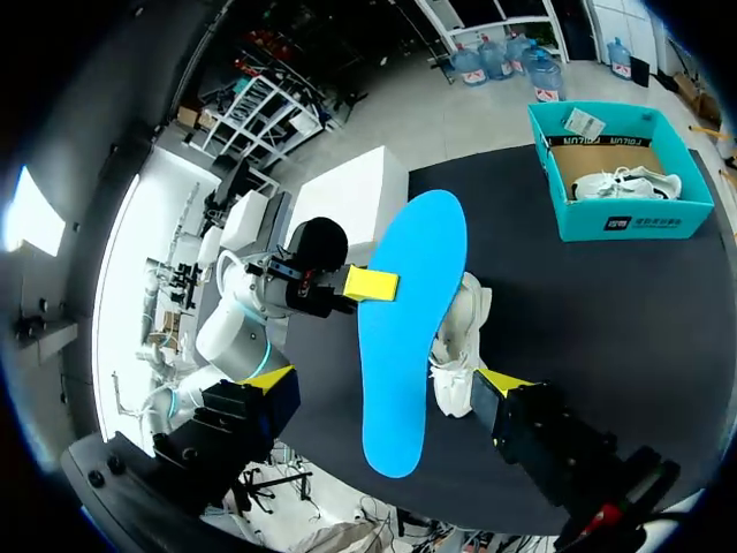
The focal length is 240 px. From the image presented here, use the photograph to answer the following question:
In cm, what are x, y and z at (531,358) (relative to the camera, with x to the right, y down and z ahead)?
(28.5, 14.7, 39.7)

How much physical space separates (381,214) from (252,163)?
16.000ft

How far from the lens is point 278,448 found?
146.6 cm

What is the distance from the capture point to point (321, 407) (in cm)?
66.4

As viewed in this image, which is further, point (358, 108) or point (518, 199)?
point (358, 108)

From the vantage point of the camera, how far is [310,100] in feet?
8.03

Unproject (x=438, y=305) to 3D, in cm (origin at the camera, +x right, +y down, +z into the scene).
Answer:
(3.2, 1.4, 14.8)

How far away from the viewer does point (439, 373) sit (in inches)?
16.64

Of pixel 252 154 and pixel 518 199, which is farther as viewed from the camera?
pixel 252 154

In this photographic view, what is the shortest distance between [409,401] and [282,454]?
2.07 meters

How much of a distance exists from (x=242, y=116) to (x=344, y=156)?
198.4 centimetres

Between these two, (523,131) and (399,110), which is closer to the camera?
(523,131)

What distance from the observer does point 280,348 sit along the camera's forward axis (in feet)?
2.81

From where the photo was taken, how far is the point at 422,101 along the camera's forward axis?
1991 mm

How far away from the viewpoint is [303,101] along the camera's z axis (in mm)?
2446

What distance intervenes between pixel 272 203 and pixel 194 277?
2457 millimetres

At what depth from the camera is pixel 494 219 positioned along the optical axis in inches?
20.34

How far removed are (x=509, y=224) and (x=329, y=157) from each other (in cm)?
273.8

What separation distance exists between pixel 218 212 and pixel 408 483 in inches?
151.32

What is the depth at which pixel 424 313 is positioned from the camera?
0.504 feet

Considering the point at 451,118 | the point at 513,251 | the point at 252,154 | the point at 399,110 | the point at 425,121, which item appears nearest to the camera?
the point at 513,251

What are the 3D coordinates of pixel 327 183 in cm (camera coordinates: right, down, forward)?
(-18.4, -31.5, 70.5)

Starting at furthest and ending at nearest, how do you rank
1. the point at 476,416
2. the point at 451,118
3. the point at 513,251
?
the point at 451,118
the point at 513,251
the point at 476,416
